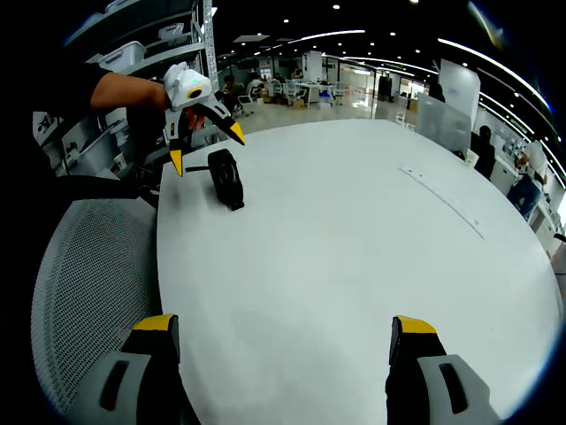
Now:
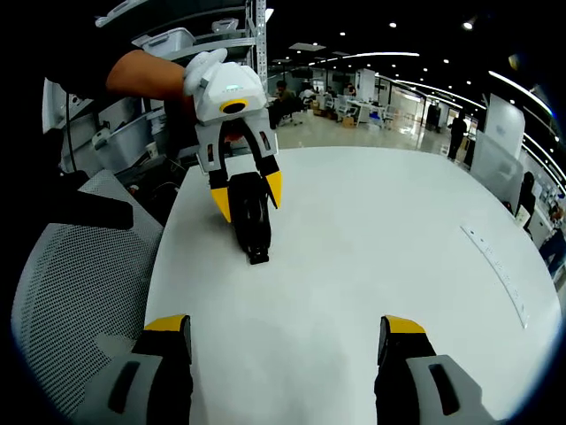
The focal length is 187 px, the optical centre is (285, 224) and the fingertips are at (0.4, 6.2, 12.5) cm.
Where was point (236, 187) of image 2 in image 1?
[213, 157]
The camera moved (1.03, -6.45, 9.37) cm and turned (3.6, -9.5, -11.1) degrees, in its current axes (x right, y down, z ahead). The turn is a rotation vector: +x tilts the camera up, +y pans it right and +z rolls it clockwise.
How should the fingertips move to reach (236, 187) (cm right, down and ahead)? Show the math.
In image 1: (213, 157)
Lens distortion: too large to triangulate
Depth ~ 21.4 cm
Right of the camera ~ -5.8 cm
Down from the camera ~ -4.4 cm
From the fingertips = (right, down, depth) - fingertips = (-5.8, -4.4, 21.4) - (0.4, 6.2, 12.5) = (-6.2, -10.6, 8.9) cm
Is that point where the fingertips would close? no
